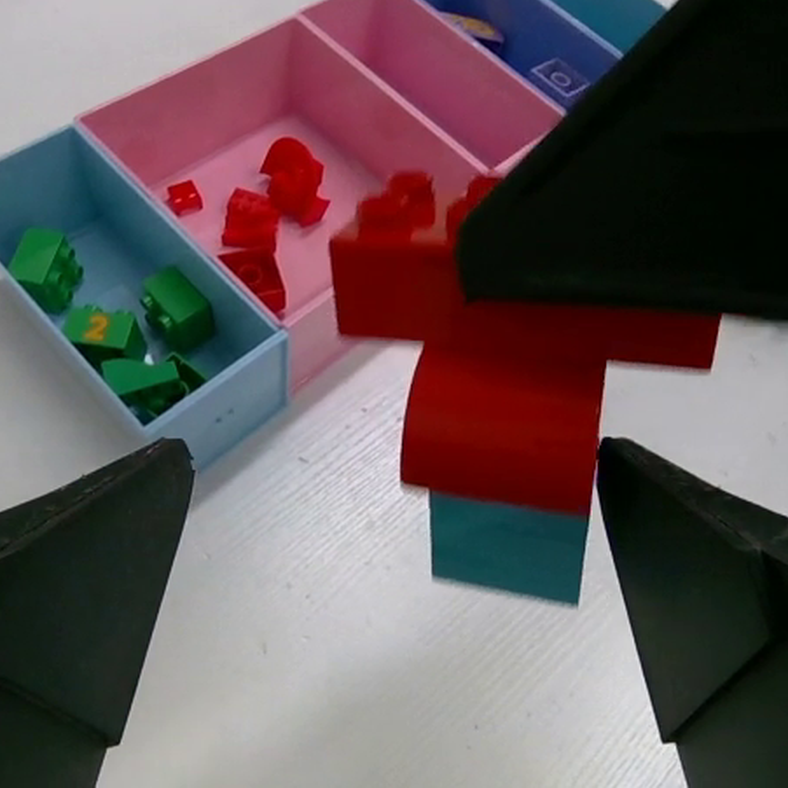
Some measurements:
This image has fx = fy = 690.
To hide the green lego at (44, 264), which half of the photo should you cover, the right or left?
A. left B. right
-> A
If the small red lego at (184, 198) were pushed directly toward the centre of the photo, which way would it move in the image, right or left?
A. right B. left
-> A
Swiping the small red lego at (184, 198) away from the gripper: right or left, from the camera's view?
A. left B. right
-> A
